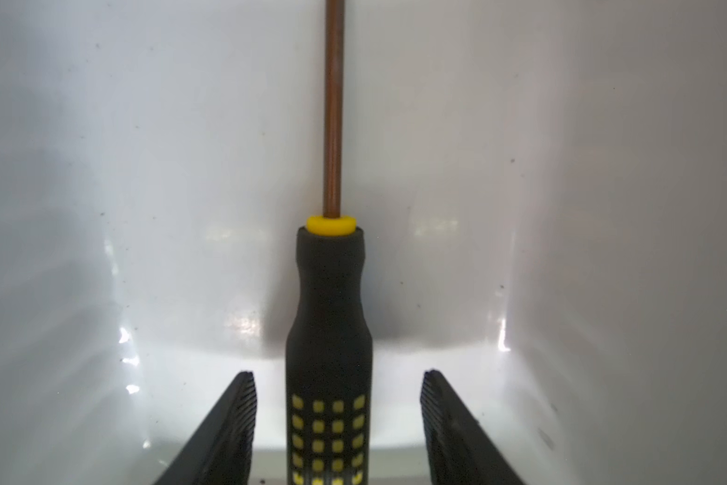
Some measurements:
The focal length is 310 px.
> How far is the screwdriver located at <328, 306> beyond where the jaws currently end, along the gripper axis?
approximately 0.7 cm
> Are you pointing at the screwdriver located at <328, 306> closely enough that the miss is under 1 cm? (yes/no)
no
